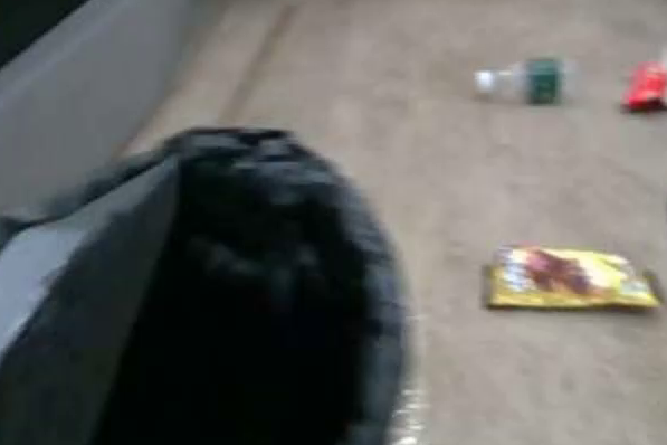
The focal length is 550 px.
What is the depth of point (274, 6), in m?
1.39
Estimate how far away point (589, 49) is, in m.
1.20
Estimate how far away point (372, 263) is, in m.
0.29
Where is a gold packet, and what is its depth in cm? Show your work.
Pixel: (525, 276)
Opposite edges: (485, 278), (654, 278)
Apparent size = 654 - 485 = 169 px
True size ~ 21.3 cm
Depth = focal length * true size / apparent size = 550 * 21.3 / 169 = 69.3 cm
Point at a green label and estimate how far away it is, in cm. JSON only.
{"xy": [544, 73], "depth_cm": 99.8}
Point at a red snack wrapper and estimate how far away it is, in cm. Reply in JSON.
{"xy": [656, 81], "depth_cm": 98.9}
